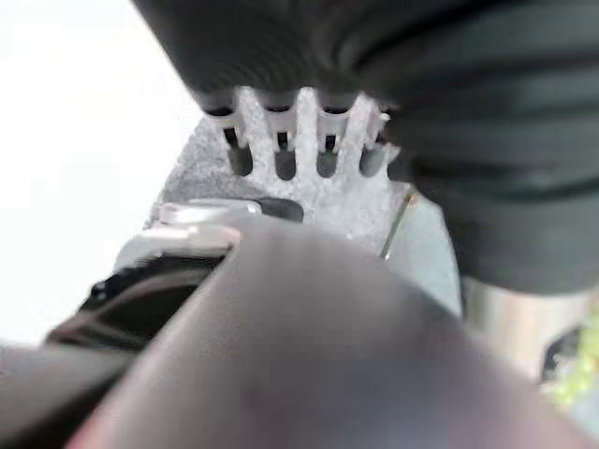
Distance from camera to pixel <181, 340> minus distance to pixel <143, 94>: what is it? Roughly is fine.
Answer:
-51 centimetres
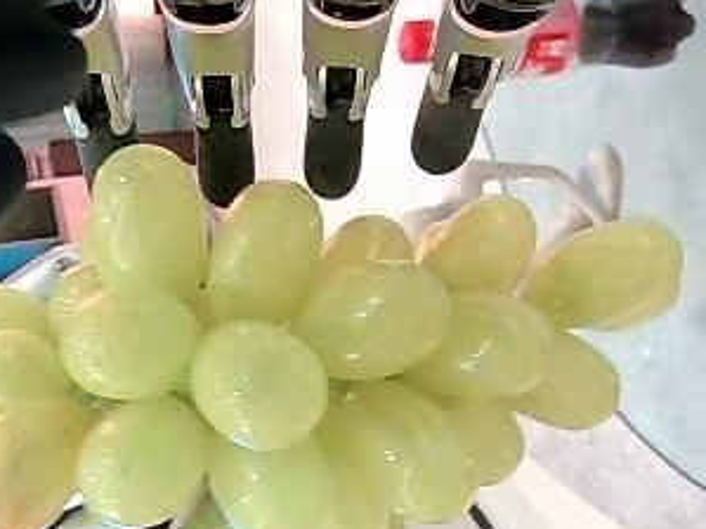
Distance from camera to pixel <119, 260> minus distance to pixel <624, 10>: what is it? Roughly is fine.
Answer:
-49 centimetres
